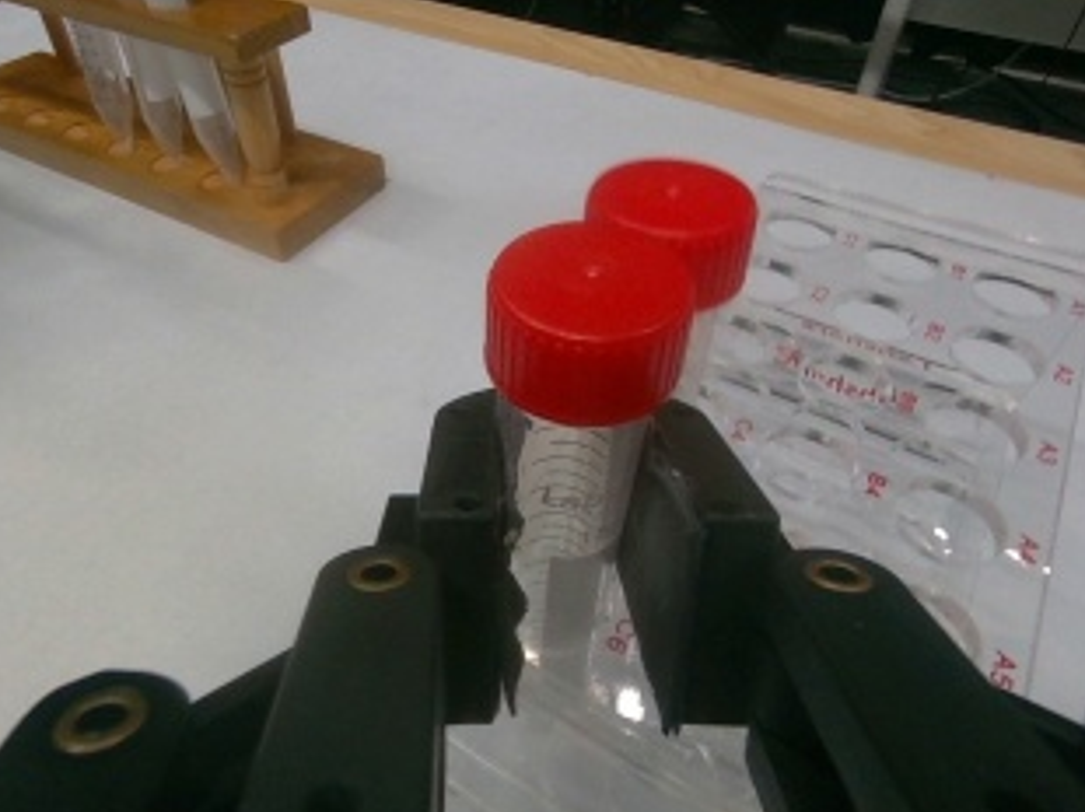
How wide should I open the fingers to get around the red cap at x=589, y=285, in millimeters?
16
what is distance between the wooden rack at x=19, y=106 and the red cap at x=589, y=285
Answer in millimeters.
413
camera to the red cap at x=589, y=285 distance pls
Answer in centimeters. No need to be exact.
6
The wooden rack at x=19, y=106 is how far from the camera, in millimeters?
369
